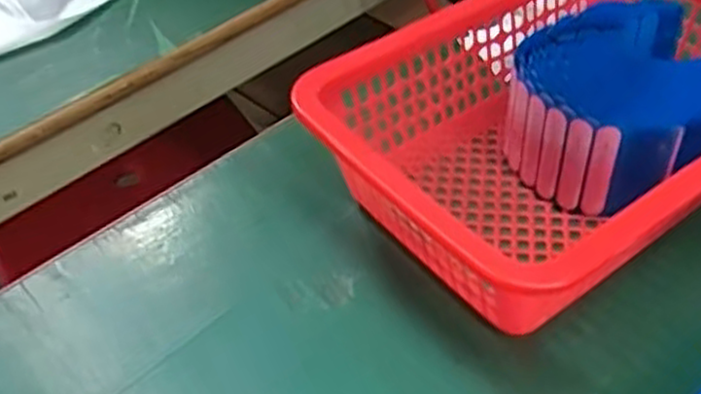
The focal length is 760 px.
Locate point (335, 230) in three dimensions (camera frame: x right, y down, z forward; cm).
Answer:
(-0.7, 1.5, 35.7)

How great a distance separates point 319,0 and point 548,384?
0.349 m

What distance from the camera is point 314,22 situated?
1.834 feet

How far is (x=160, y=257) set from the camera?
35.6 cm

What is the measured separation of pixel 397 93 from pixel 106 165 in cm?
21.4

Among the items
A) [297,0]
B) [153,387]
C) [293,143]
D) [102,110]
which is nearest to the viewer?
[153,387]

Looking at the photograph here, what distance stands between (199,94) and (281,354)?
24.8 centimetres

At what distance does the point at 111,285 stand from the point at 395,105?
0.505 ft

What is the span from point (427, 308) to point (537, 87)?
11.1 cm

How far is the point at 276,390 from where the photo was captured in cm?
30.0

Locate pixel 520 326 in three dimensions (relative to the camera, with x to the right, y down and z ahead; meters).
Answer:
(0.069, 0.052, 0.304)

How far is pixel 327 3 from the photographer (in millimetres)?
559

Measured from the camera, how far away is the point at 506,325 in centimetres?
30.5

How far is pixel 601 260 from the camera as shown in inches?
10.00

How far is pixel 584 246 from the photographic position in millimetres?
259

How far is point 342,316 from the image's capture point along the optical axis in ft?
1.062

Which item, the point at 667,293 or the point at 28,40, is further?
the point at 28,40

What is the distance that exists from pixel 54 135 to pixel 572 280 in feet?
1.031

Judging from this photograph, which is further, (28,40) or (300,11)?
(300,11)

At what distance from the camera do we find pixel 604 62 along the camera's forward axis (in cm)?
35.3

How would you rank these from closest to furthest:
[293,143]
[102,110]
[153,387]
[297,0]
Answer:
1. [153,387]
2. [293,143]
3. [102,110]
4. [297,0]

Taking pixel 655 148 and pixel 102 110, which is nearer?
pixel 655 148

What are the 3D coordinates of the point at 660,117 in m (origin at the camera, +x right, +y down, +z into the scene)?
(0.133, -0.034, 0.318)
